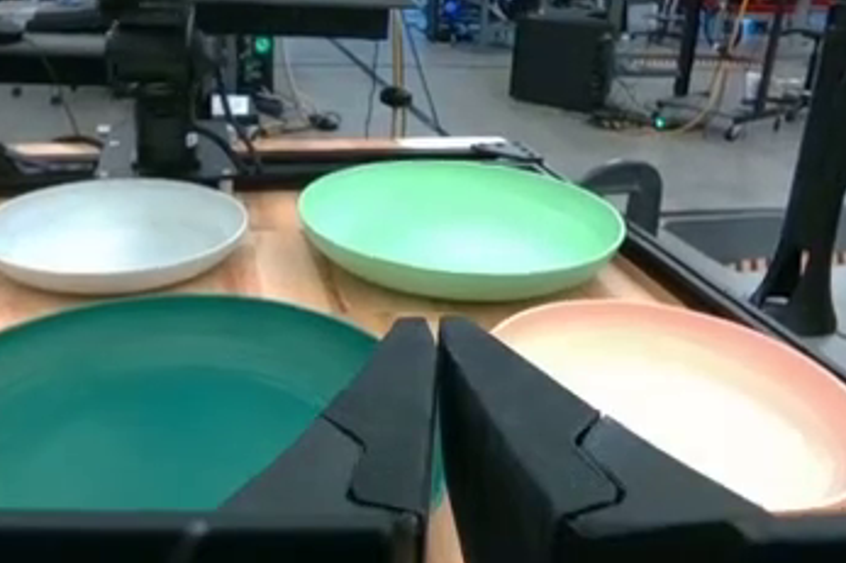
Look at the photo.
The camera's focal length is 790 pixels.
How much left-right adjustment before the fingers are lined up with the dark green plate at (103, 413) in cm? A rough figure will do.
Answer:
left: 15
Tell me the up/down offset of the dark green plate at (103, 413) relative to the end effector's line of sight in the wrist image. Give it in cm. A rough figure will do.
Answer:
down: 18
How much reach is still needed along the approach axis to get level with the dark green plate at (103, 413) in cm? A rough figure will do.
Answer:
24
